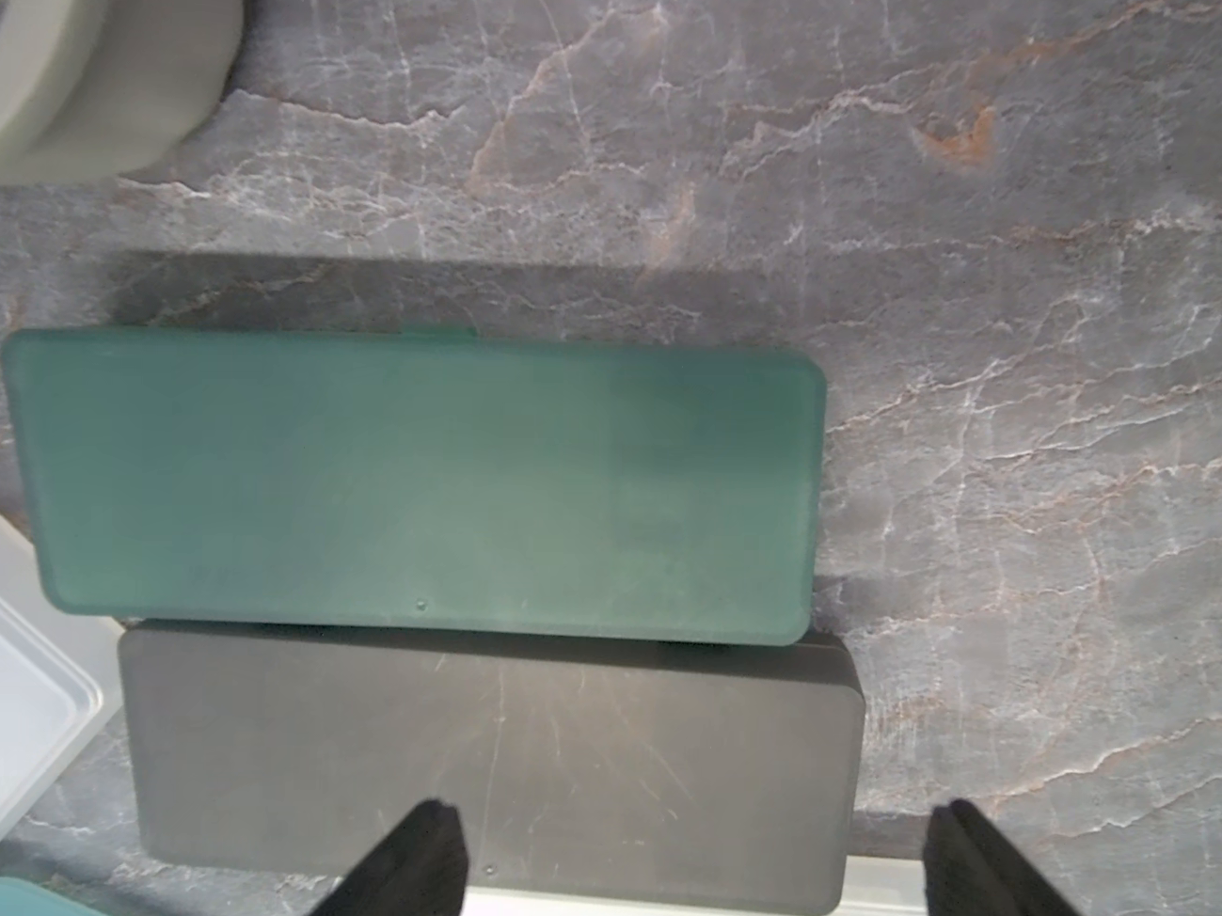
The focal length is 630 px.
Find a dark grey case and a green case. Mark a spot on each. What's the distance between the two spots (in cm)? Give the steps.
Dark grey case: at (642, 769), depth ≈ 16.4 cm
Green case: at (468, 483), depth ≈ 14.9 cm
Gap in the image plane ≈ 8.0 cm
Depth gap = 16.4 − 14.9 = 1.5 cm
Total distance = √(gap in the image plane² + depth gap²) = √(8.0² + 1.5²) = 8.1 cm
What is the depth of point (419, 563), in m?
0.153
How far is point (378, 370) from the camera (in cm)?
14.4
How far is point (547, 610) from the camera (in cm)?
15.5
